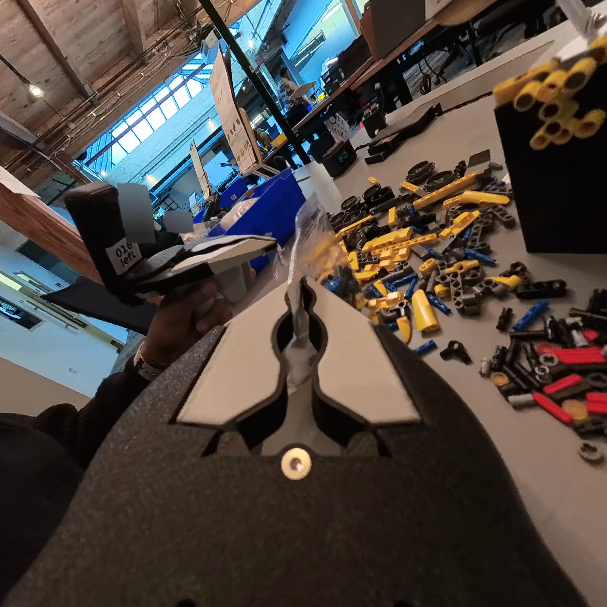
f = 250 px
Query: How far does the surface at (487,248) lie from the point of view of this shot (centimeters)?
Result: 20.4 centimeters
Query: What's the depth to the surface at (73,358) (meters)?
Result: 3.696 meters
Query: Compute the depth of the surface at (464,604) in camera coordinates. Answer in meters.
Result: 0.037 meters
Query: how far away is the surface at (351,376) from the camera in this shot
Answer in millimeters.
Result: 77 millimeters
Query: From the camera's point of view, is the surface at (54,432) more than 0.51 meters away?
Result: no
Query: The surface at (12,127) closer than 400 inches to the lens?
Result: yes
